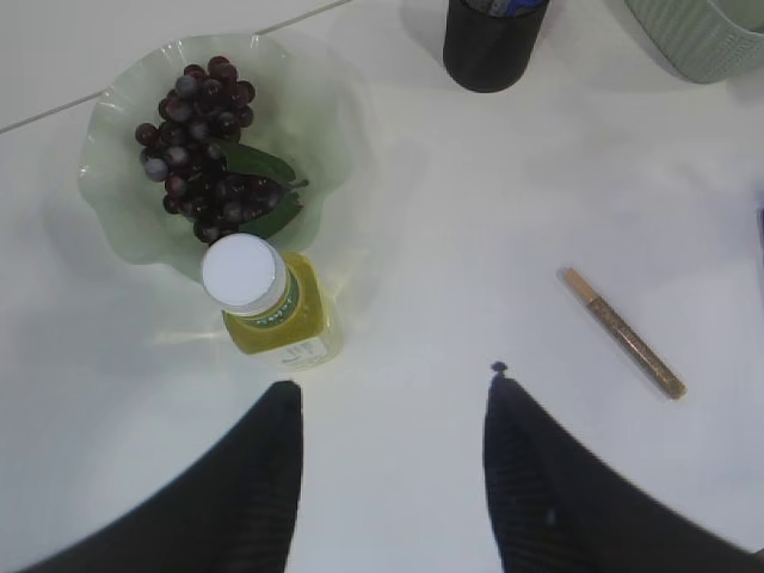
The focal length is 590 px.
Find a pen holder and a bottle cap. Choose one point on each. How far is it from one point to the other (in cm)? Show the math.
Pen holder: pixel (486, 48), depth ≈ 48.8 cm
Bottle cap: pixel (242, 269), depth ≈ 29.5 cm
Offset in the image plane ≈ 24.0 cm
Depth offset = 48.8 - 29.5 = 19.3 cm
Total distance = √(offset in the image plane² + depth offset²) = √(24.0² + 19.3²) = 30.8 cm
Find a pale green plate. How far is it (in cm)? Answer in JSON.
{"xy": [301, 125], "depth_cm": 52.3}
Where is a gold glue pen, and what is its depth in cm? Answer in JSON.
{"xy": [595, 303], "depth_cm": 48.2}
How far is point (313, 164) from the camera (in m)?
0.508
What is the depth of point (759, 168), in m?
0.520
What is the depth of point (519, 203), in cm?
51.7
